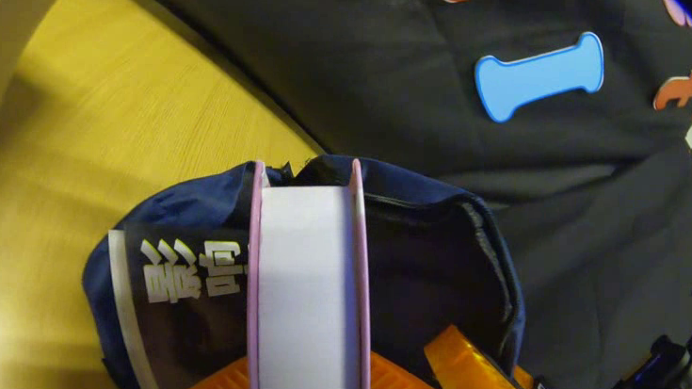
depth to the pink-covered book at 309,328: 86 mm
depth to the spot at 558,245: 542 mm
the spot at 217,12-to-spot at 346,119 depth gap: 129 mm
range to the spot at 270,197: 105 mm
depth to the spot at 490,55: 322 mm
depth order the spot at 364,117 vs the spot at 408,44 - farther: the spot at 364,117
